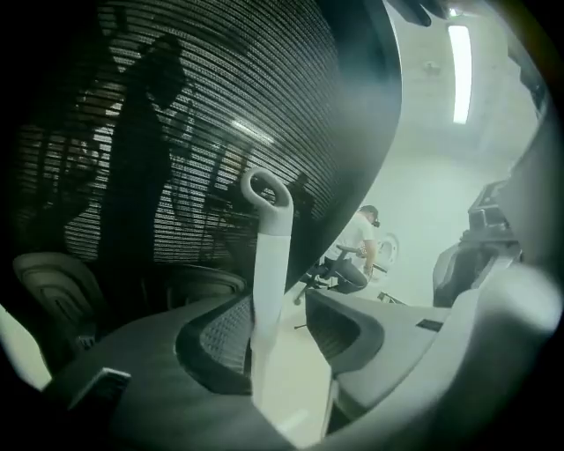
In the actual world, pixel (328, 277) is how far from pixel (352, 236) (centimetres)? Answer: 47.9 cm
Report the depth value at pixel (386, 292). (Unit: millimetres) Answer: 1594 mm
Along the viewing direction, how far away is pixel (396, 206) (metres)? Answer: 1.712 m
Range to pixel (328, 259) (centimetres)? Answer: 130.7 cm
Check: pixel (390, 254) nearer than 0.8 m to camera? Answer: no
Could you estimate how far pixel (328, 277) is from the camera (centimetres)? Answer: 124.1 cm
